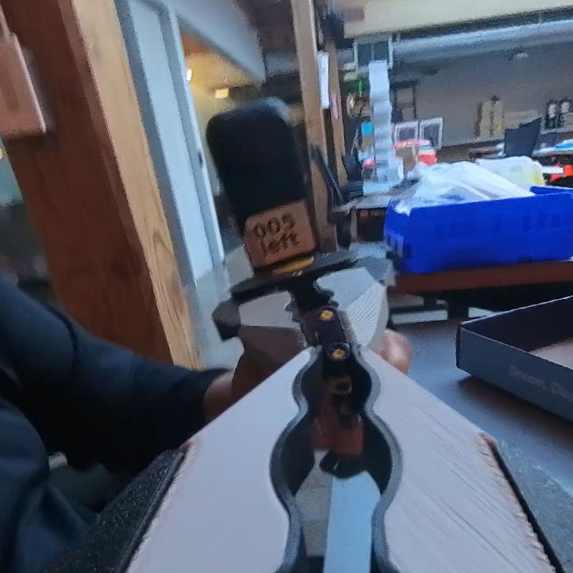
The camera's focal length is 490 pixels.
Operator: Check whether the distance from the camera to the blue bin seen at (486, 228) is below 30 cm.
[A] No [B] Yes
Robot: A
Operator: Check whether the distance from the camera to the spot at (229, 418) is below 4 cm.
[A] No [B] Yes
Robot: A
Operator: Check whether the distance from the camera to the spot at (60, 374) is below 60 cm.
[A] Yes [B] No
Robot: A
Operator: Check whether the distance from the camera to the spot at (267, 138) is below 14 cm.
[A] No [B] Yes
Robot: A
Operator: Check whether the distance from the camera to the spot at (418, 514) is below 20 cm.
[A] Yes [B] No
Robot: A
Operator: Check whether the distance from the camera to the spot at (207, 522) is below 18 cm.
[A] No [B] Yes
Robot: B
